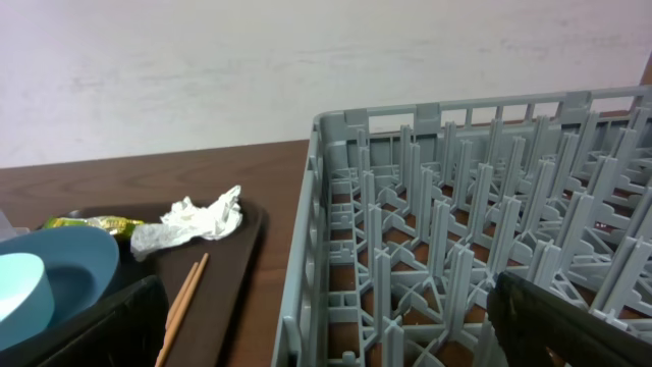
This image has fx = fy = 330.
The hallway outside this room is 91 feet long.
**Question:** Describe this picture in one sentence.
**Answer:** A grey plastic dish rack stands on a wooden surface beside a dark tray that holds various items, with a pale wall behind.

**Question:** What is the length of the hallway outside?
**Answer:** 91 feet

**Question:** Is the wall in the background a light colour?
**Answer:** Yes, the wall is a light colour.

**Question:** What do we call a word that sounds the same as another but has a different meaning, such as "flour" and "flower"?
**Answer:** Such a word is called a homophone.

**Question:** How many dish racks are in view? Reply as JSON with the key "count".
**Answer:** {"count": 1}

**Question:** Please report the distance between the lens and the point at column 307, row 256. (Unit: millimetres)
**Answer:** 224

